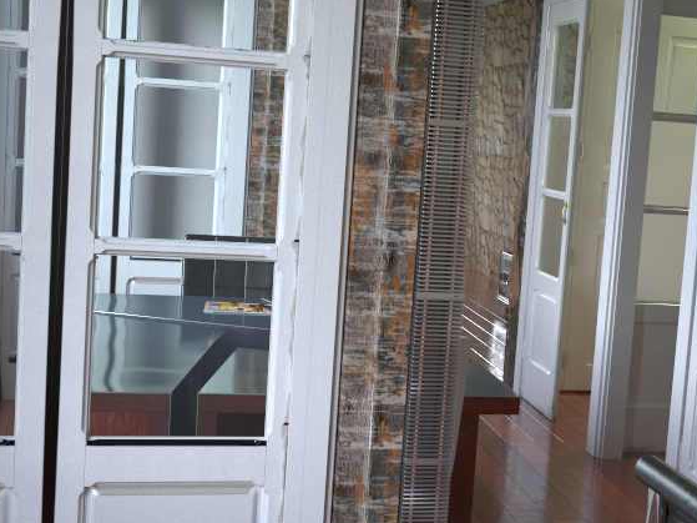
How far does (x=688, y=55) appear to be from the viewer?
5.00 metres

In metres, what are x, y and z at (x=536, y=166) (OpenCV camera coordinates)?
(1.04, -0.52, 6.05)

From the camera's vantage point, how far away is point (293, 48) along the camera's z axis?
2.47m

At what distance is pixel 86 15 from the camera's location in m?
2.39

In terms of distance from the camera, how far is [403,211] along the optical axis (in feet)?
8.32

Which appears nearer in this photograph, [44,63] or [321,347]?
[44,63]

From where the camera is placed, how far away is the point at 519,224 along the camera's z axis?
6388 mm

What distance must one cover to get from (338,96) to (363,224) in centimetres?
29

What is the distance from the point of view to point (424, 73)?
8.20 feet

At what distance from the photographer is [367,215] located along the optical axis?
252 centimetres

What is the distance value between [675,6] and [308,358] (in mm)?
3185

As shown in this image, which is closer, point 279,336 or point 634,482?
point 279,336

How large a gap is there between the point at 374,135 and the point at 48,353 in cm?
87

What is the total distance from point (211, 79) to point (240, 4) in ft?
0.58

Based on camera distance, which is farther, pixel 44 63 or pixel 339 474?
pixel 339 474

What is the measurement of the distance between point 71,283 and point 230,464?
0.55 m

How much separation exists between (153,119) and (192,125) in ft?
0.28

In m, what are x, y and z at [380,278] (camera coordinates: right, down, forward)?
(0.08, 0.04, 2.55)

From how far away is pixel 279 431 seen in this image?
8.47 ft

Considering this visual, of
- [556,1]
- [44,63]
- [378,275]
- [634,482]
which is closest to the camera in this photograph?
[44,63]

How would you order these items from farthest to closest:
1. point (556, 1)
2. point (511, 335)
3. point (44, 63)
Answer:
point (511, 335) > point (556, 1) > point (44, 63)

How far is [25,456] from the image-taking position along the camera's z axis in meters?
2.50

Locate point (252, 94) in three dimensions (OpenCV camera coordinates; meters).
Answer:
(-0.21, -0.37, 2.48)
